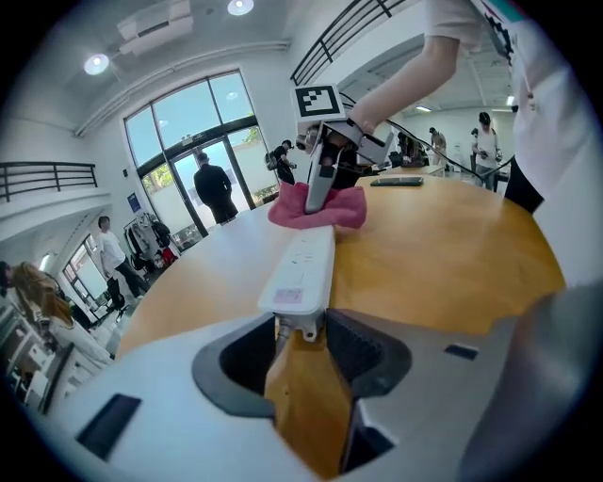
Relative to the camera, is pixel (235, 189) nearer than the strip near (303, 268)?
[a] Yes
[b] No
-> [b]
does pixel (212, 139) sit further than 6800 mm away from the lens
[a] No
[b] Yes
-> [a]
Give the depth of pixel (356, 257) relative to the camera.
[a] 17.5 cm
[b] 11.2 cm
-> [a]
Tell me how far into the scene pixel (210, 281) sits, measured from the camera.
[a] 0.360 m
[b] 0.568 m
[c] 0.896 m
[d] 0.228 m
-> [d]
